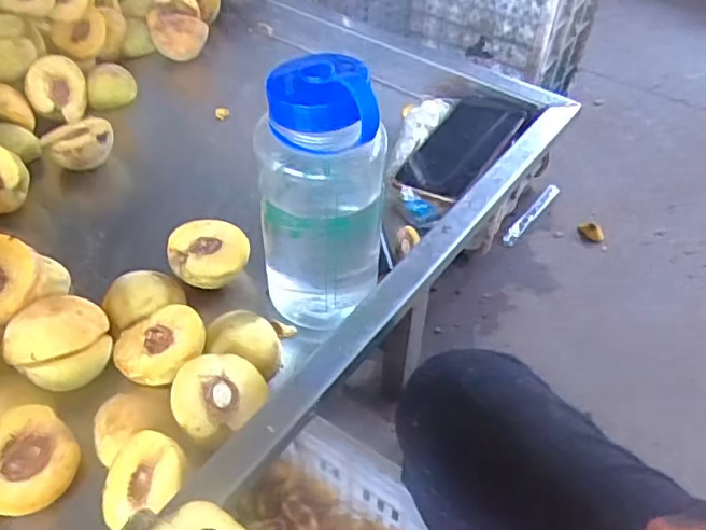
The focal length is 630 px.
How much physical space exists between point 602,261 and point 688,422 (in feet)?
1.029

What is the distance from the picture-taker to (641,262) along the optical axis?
1113mm

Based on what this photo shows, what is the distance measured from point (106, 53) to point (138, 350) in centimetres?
46.3

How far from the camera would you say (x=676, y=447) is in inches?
34.90

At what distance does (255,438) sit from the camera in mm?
401

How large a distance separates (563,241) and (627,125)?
41.0 centimetres

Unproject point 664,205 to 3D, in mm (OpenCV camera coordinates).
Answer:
(594, -114, 1206)

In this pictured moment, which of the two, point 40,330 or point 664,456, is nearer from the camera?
point 40,330

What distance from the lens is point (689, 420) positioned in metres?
0.906

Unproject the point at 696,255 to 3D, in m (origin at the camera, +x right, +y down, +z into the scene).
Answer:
(0.608, -0.016, 1.120)

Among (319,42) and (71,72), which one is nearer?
(71,72)

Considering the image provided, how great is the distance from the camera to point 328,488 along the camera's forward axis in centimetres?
67.4

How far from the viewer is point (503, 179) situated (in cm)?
56.9

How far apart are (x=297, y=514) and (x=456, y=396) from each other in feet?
0.994

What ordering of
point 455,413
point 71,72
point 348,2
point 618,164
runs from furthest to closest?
point 618,164 > point 348,2 > point 71,72 > point 455,413

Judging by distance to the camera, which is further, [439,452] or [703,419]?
[703,419]

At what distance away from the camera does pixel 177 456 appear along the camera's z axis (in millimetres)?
401

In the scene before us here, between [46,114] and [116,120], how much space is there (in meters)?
0.078

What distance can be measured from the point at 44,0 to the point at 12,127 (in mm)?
156

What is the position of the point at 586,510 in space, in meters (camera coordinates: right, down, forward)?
(0.149, 0.157, 0.405)

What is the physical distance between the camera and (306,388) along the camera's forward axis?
43.0 cm

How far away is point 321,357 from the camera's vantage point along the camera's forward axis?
0.452 m

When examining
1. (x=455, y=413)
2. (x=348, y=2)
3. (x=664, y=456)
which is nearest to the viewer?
(x=455, y=413)
